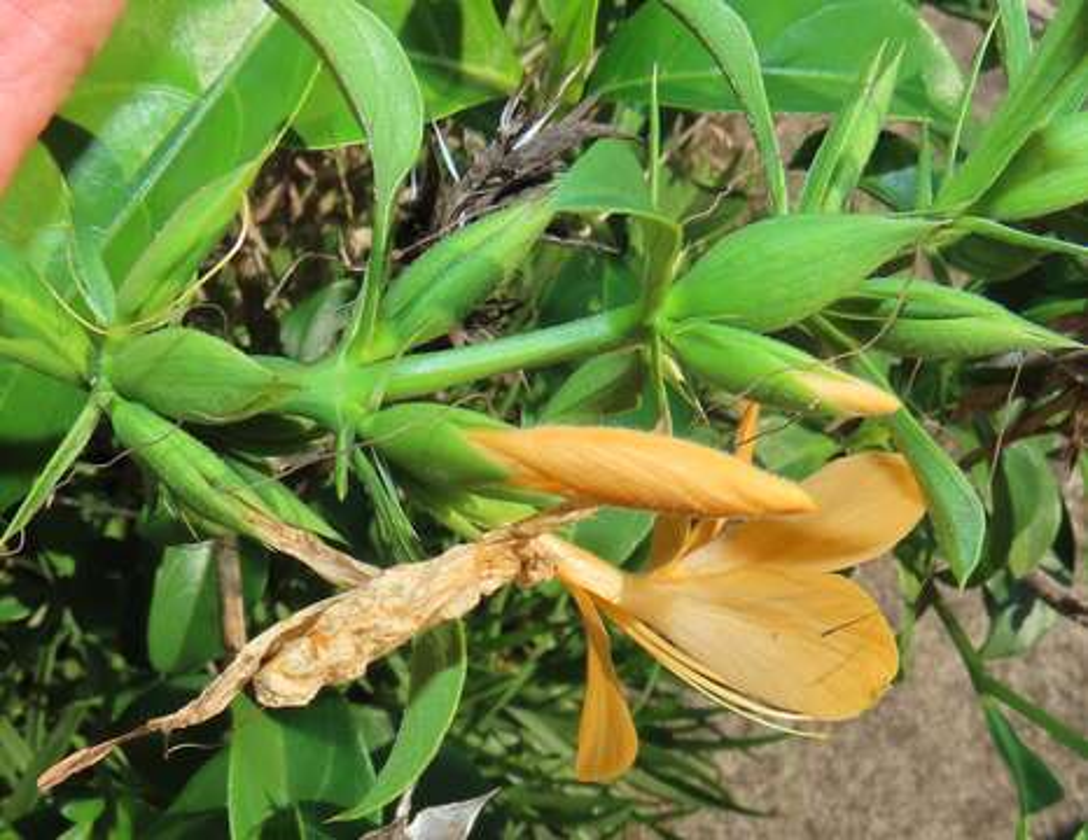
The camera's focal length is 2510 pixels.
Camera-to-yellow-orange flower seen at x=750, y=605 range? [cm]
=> 24.6cm
